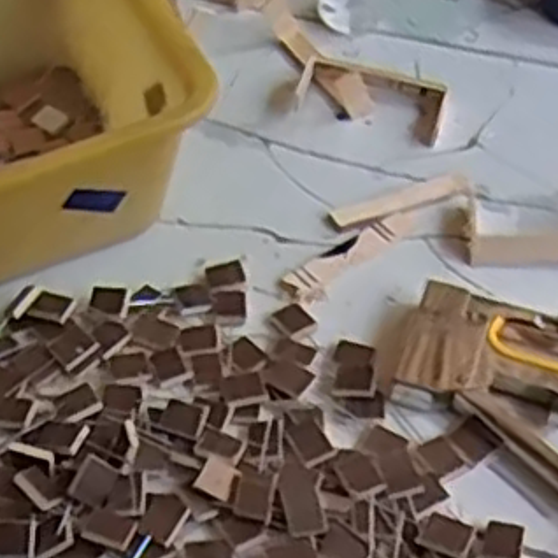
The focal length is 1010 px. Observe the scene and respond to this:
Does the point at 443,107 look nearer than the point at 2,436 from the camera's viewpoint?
No

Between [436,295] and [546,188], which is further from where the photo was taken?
[546,188]

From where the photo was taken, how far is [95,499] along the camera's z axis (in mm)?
527

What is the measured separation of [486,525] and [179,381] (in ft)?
0.616

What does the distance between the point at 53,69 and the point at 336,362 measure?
33.0cm

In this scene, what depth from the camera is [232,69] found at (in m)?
0.774

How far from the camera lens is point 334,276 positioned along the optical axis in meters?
0.648

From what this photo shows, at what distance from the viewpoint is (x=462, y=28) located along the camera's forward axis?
0.810m

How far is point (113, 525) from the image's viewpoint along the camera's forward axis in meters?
0.518

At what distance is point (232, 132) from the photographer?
73.7 cm

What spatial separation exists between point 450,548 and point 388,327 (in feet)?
0.463

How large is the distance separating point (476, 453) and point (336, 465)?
0.257 feet

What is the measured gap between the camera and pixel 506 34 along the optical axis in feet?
2.643

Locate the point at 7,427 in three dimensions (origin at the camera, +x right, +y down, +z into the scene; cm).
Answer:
(-15.4, 8.5, 56.4)

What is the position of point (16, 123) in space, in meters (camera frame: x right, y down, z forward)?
(-0.190, -0.113, 0.725)

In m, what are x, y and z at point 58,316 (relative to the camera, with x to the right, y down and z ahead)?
(-0.135, 0.023, 0.612)

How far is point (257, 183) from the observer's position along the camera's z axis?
713mm

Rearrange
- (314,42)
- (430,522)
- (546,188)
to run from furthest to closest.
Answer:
(314,42) → (546,188) → (430,522)

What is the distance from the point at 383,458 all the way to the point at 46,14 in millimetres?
427

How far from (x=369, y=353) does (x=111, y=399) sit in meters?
0.155

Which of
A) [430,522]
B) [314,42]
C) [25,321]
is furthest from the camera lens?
[314,42]

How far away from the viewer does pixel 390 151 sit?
0.726 meters

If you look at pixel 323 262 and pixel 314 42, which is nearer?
pixel 323 262
